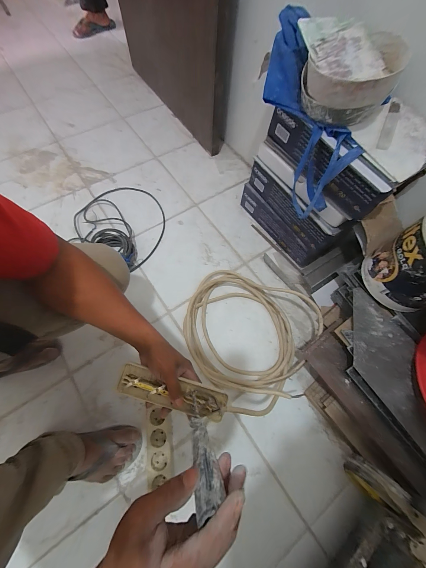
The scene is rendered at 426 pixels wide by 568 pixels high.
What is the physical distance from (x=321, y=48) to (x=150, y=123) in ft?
2.792

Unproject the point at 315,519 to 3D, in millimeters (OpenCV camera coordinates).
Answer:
(234, 538, 508)

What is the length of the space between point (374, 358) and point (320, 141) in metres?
0.495

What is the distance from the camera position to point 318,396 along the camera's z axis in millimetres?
594

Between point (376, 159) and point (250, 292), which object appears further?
point (250, 292)

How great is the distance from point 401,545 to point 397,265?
0.497m

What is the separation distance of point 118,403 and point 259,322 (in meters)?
0.440

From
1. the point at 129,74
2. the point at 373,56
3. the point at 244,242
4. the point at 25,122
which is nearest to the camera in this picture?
the point at 373,56

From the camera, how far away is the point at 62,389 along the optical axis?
0.580m

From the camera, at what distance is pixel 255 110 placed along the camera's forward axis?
2.929ft

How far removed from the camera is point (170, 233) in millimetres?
793

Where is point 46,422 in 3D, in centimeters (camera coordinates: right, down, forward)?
(-41.4, 34.3, 55.3)

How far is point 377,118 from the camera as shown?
1.480 ft

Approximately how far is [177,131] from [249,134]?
334mm

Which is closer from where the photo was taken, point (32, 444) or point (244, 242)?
point (32, 444)

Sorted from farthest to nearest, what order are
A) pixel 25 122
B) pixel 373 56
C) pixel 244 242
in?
pixel 25 122, pixel 244 242, pixel 373 56

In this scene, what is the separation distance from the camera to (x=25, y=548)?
1.541 ft

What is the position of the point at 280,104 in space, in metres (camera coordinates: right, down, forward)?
(0.153, -0.404, 0.502)

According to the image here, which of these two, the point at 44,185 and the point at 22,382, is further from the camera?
the point at 44,185

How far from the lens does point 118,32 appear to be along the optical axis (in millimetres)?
1352

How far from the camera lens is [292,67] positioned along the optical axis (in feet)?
1.563

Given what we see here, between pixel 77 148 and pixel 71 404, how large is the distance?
999 mm

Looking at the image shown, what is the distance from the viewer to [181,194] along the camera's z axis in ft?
2.883
